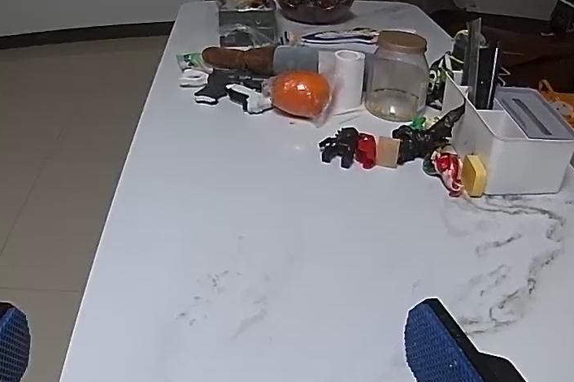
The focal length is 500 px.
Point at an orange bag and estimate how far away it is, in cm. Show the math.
Position in the image: (299, 91)
Opposite edges: (269, 92), (331, 98)
Apparent size = √((331 − 269)² + (98 − 92)²) = 62 px
True size ≈ 11.0 cm
Distance = focal length × true size / apparent size = 500 × 11.0 / 62 = 88.7 cm
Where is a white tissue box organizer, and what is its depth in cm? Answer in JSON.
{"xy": [518, 143], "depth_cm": 63.6}
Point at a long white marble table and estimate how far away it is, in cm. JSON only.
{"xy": [296, 337], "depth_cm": 51.1}
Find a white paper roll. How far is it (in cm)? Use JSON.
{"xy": [348, 70], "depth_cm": 89.1}
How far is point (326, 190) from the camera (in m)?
0.727
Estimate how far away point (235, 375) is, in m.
0.477
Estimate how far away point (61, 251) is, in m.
1.689
